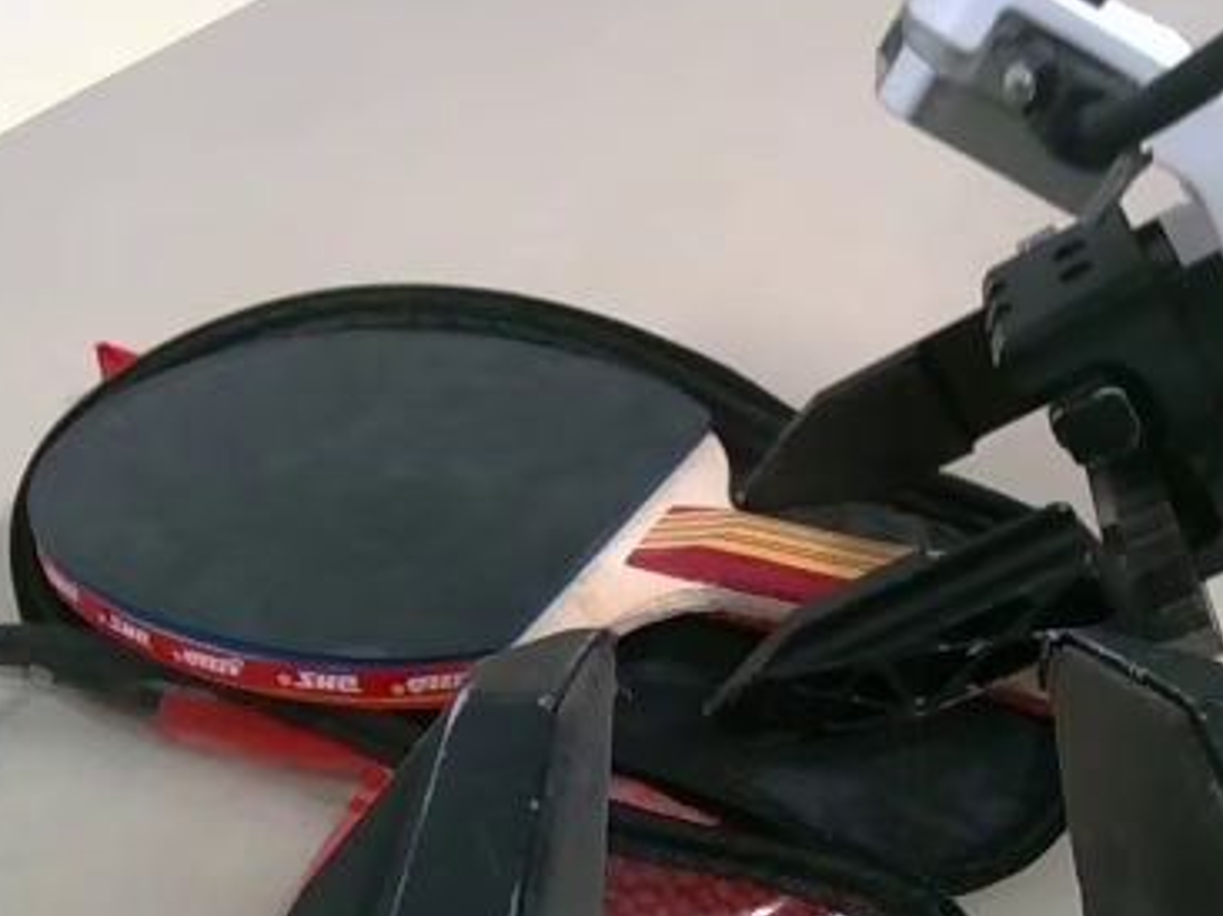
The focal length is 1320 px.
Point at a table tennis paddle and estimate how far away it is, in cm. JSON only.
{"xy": [335, 513], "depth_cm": 28.6}
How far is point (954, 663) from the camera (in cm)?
23.2
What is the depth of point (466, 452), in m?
0.305
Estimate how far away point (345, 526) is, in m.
0.282
